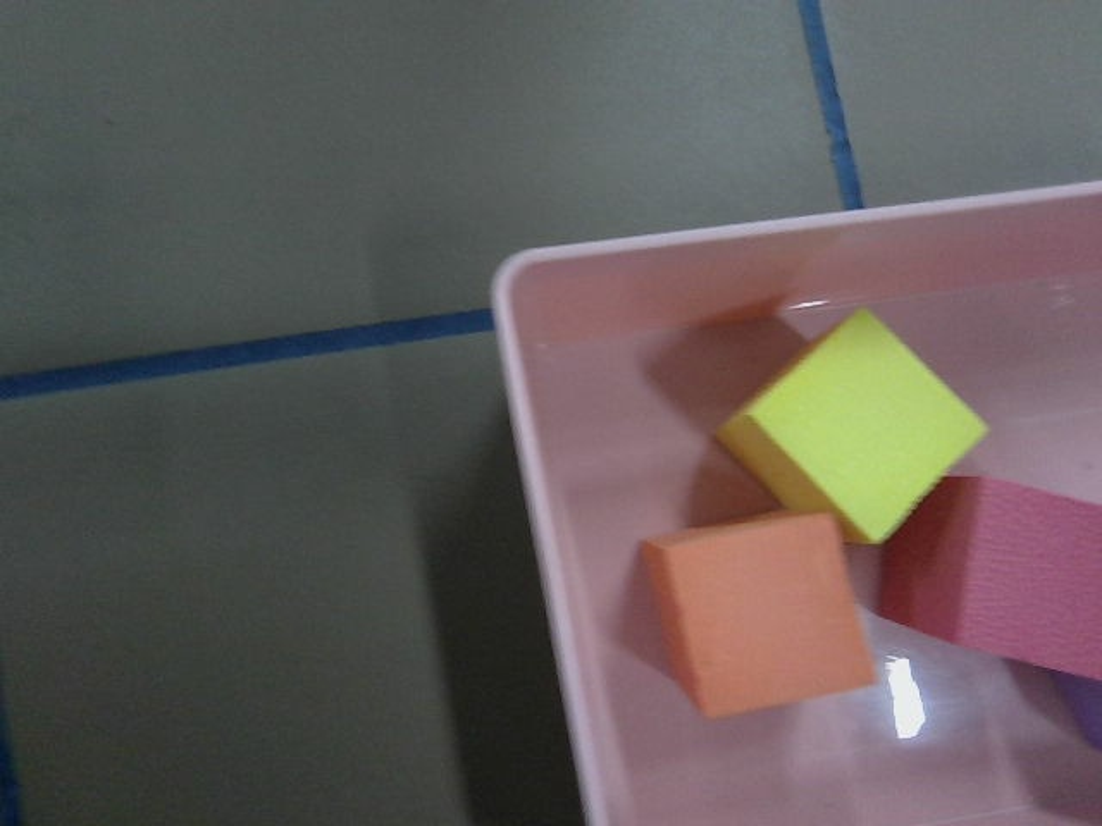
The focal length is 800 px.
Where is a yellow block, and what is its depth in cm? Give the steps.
Pixel: (854, 431)
Opposite edges: (782, 503), (922, 363)
Size in the image = sqrt((922 - 782)^2 + (503 - 363)^2) = 198 px
True size: about 7.6 cm
Distance from the camera = focal length * true size / size in the image = 800 * 7.6 / 198 = 30.7 cm
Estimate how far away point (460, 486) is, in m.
0.345
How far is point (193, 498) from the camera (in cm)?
34.2
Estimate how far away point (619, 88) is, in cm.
36.5
